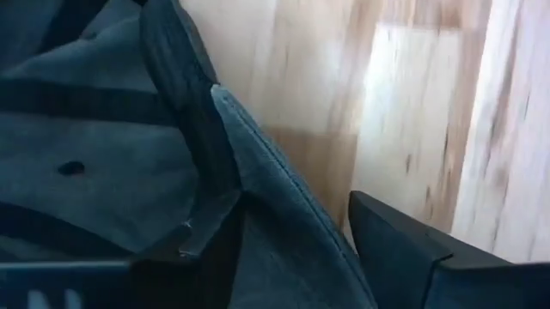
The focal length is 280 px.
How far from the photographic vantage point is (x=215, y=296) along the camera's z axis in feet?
0.233

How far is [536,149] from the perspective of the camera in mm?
110

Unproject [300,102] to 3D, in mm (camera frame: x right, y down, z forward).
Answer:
(10, -24, 121)

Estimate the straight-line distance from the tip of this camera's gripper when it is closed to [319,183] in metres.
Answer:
0.016

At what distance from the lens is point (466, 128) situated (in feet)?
0.371

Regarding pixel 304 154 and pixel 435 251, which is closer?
pixel 435 251

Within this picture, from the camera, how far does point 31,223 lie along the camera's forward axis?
0.127m

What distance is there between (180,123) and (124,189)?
1.57 inches

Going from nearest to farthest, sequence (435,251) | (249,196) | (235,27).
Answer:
1. (435,251)
2. (249,196)
3. (235,27)

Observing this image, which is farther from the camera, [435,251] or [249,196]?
[249,196]

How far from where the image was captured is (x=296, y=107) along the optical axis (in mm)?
121

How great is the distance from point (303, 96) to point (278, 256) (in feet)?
0.224

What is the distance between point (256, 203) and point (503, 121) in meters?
0.104

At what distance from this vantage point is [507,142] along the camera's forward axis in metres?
0.111

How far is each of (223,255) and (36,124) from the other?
11.2 cm

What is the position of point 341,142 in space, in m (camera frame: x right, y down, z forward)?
(0.028, -0.006, 0.119)

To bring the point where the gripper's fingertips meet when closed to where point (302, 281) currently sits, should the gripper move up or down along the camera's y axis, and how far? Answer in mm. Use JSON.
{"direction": "down", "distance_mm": 33}

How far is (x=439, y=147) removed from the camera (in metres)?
0.114

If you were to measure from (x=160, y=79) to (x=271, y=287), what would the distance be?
0.101 meters

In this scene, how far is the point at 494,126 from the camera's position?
0.112 metres

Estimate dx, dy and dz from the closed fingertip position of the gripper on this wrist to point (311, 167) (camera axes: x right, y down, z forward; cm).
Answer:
(0.5, -1.4, 1.1)

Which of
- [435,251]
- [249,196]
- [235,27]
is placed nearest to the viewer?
[435,251]

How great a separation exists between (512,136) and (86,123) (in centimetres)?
18.1

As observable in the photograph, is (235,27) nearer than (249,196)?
No

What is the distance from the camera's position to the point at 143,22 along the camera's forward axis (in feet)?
0.372

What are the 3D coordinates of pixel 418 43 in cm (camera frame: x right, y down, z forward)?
(5.9, -4.7, 11.4)

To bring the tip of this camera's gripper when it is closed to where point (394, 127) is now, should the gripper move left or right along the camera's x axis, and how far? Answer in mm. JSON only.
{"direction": "right", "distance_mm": 39}
